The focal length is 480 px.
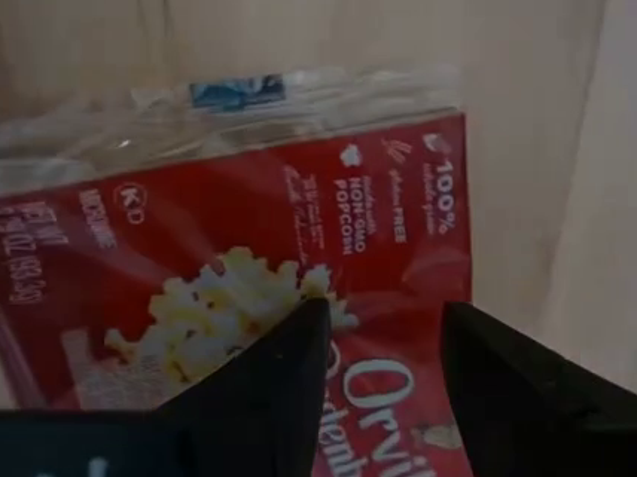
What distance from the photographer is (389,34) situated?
9.9 centimetres

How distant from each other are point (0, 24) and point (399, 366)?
10.0 cm

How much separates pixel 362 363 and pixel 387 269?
2.2 cm

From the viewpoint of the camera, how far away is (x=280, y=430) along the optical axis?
6.4cm

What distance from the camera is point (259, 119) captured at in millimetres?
94

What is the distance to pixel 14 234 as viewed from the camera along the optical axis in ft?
0.28

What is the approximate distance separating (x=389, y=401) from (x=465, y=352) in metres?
0.03

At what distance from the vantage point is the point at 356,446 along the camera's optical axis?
0.11 meters

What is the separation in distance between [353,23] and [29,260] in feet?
0.25

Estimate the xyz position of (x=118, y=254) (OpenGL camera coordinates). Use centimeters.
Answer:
(-3.7, -0.3, -9.1)

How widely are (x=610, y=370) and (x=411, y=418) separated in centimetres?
7.8

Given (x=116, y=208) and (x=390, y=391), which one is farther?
(x=390, y=391)

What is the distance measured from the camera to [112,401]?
0.10 m

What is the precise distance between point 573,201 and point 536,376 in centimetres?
7.4

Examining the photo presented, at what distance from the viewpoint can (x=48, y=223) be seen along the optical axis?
8.7 centimetres

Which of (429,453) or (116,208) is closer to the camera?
(116,208)

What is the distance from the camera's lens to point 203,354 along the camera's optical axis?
0.326ft

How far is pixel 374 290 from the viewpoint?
0.10 meters

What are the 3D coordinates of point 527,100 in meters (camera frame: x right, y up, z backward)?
(0.050, 0.033, -0.112)

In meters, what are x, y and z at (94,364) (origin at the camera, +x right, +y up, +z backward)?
(-0.043, -0.024, -0.095)

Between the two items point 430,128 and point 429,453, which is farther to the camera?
point 429,453
